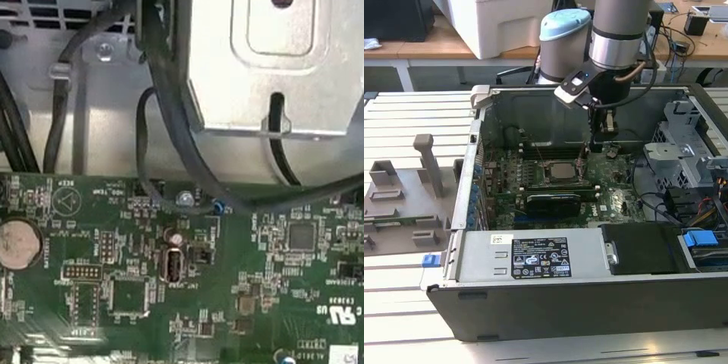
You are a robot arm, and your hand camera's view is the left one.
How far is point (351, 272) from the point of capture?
23.0 centimetres

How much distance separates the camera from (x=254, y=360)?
22.3 cm

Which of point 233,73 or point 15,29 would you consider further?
point 15,29

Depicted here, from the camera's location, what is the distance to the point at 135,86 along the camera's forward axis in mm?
232

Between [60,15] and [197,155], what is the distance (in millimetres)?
93

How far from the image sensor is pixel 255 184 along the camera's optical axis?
0.227m

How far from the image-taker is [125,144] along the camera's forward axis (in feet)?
0.757

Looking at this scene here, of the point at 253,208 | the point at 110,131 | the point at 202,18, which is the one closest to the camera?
the point at 202,18

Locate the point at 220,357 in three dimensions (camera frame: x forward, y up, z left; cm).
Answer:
(22.0, -7.7, -1.7)

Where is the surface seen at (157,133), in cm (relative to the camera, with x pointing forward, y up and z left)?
(23.3, 2.2, 1.2)

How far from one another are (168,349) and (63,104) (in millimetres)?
119

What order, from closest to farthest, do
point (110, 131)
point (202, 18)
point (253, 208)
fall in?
point (202, 18) < point (253, 208) < point (110, 131)

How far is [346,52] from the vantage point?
14.5 centimetres

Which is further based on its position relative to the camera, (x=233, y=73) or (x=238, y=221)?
(x=238, y=221)

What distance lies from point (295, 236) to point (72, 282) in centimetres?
9.9

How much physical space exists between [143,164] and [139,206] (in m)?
0.018

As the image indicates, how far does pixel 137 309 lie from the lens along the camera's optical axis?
8.44 inches

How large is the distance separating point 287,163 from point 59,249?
0.107 metres

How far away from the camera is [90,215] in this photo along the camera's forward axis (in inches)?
8.37

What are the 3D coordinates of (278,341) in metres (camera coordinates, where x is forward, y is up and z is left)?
(0.225, -0.071, -0.042)

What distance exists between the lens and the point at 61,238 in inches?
8.27

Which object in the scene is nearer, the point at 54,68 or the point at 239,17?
the point at 239,17

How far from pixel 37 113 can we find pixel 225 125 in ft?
0.386
